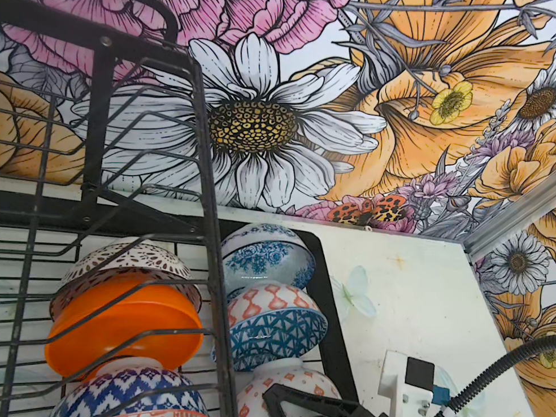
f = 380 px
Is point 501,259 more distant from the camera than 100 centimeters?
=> No
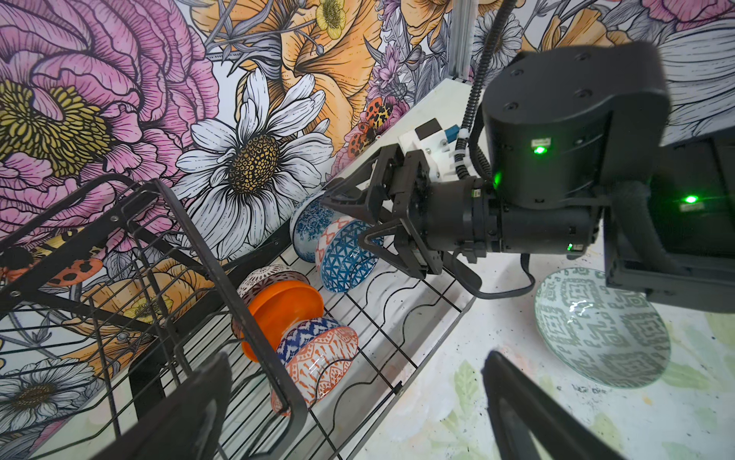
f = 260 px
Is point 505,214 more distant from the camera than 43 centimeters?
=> No
